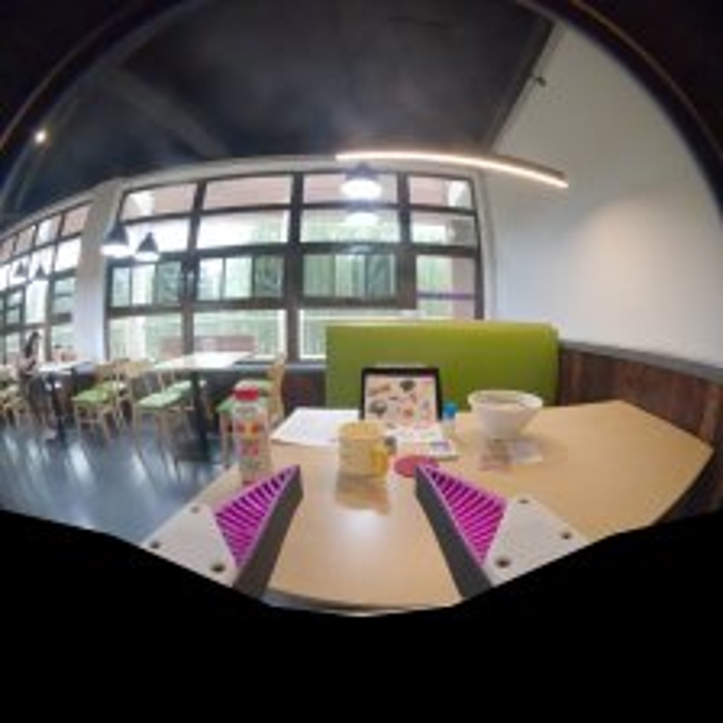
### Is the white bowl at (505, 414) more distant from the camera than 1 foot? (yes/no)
Yes

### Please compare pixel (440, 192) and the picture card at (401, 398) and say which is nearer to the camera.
The picture card at (401, 398)

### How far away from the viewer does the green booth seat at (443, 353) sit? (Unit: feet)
4.3 feet

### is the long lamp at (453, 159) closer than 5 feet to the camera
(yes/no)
Yes

